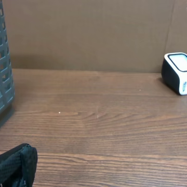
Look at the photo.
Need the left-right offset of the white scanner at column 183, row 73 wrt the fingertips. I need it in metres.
0.190 m to the right.

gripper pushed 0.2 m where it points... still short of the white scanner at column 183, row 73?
Yes.

